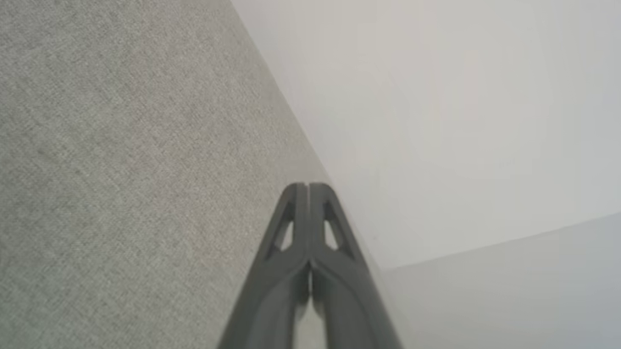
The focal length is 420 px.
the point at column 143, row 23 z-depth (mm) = 247
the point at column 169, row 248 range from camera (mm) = 219
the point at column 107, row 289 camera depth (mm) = 184
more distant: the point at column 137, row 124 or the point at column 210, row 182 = point at column 210, row 182
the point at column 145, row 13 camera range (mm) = 252
